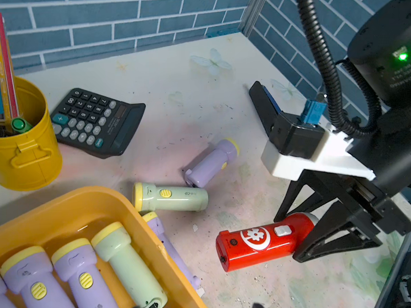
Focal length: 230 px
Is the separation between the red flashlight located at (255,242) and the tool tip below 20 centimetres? yes
